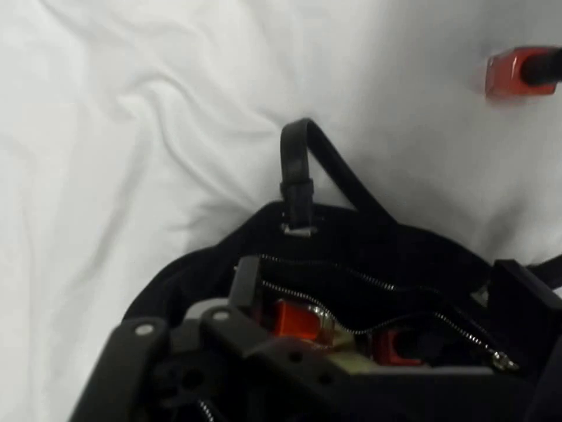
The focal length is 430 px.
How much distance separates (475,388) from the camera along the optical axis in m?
0.089

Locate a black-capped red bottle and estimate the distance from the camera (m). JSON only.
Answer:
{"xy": [510, 75], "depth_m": 0.258}

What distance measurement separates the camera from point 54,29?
31.6 cm

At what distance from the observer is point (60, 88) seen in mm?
325

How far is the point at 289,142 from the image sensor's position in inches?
9.59

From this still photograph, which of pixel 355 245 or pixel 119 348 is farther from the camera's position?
pixel 355 245

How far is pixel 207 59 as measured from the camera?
1.013 ft

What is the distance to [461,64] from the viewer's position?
11.44 inches

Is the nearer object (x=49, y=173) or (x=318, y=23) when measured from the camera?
(x=318, y=23)

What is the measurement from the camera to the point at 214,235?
33.6cm

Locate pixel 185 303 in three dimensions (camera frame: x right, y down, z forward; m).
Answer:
(-0.048, 0.047, 0.218)

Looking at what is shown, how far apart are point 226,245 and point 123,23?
7.58 inches

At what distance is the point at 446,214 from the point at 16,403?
400mm

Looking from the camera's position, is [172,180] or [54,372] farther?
[54,372]

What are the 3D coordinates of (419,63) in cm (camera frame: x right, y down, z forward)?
(9.5, -10.2, 29.4)

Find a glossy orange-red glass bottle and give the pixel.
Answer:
[297,322]

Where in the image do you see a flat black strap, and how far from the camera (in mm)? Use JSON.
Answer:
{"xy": [291, 156], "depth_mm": 239}

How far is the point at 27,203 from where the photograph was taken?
13.71 inches

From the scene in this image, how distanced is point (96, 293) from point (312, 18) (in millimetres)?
272

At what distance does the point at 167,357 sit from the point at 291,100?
23.5 centimetres
